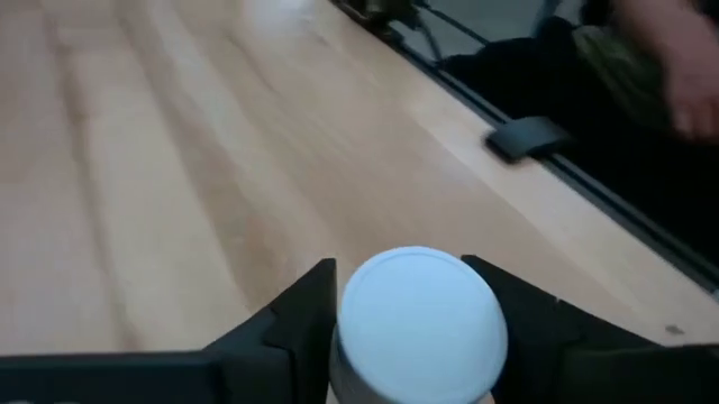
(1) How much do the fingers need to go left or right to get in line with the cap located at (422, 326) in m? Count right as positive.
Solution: 0.002
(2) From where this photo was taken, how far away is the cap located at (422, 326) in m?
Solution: 0.072
